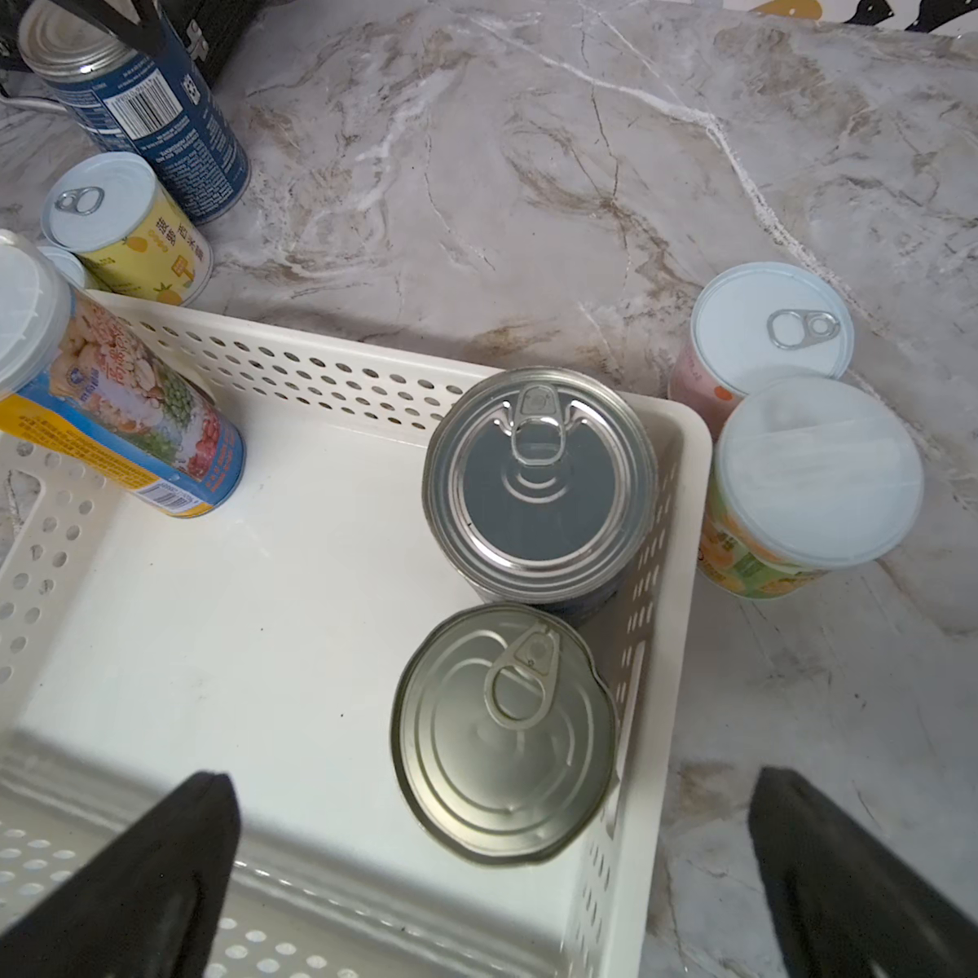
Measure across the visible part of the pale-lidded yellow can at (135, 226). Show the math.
Physical size ≈ 6.6 cm
Edge pixels: (95, 276), (165, 192)
Size in pixels = sqrt((165 - 95)^2 + (276 - 192)^2) = 109 px
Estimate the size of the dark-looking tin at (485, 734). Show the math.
Physical size ≈ 7.3 cm
Edge pixels: (391, 734), (616, 734)
Size in pixels = 616 - 391 = 225 px
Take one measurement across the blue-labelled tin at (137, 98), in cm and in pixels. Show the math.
Physical size ≈ 7.8 cm
Edge pixels: (92, 138), (188, 54)
Size in pixels = sqrt((188 - 92)^2 + (138 - 54)^2) = 128 px
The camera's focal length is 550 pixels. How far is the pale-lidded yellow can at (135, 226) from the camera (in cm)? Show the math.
Depth = focal length * physical size / size in pixels = 550 * 6.6 / 109 = 33.3 cm
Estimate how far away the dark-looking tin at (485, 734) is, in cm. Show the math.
Depth = focal length * physical size / size in pixels = 550 * 7.3 / 225 = 17.8 cm
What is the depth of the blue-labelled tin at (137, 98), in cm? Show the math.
Depth = focal length * physical size / size in pixels = 550 * 7.8 / 128 = 33.5 cm
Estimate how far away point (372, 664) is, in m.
0.291
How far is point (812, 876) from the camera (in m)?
0.079
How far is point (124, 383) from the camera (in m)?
0.244
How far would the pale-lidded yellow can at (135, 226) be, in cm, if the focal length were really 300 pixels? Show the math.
Depth = focal length * physical size / size in pixels = 300 * 6.6 / 109 = 18.2 cm
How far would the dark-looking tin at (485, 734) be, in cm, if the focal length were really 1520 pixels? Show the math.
Depth = focal length * physical size / size in pixels = 1520 * 7.3 / 225 = 49.3 cm
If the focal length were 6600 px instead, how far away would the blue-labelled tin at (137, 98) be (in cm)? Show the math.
Depth = focal length * physical size / size in pixels = 6600 * 7.8 / 128 = 402.2 cm
